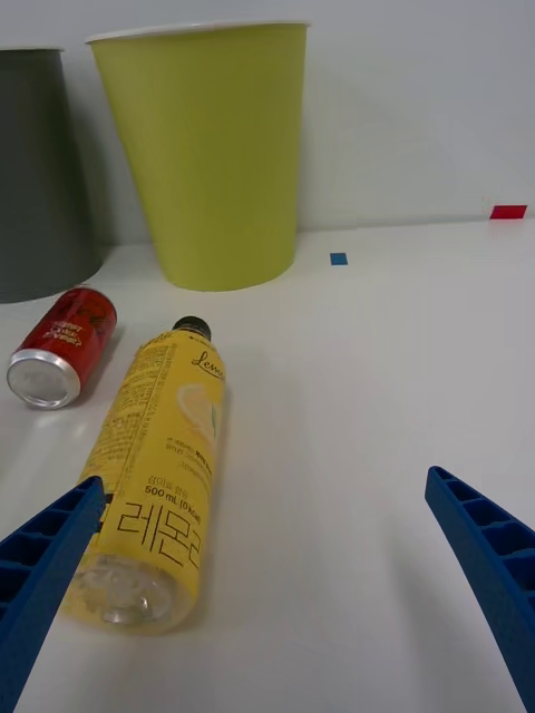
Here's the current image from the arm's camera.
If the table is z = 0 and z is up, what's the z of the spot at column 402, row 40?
8.3 inches.
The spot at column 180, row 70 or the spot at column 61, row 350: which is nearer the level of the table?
The spot at column 61, row 350.
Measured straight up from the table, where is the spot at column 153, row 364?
2.6 inches.
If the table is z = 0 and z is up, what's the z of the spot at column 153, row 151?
5.7 inches.
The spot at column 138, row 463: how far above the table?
2.6 inches.
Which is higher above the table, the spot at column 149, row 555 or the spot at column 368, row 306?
The spot at column 149, row 555.
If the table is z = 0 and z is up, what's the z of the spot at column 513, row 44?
7.8 inches.
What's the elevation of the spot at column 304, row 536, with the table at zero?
0.0 inches.
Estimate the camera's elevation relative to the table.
8.2 inches.
